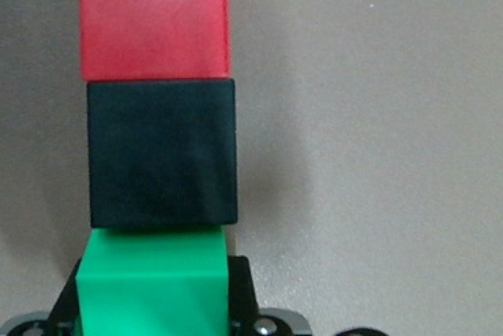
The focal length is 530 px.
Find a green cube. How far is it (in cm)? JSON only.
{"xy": [153, 287], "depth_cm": 11.7}
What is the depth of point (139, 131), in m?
0.128
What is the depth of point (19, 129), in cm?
15.8
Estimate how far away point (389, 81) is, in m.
0.167
